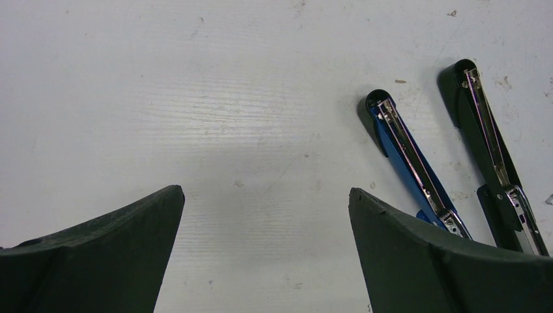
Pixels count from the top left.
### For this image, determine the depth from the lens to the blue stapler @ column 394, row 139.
around 26.4 cm

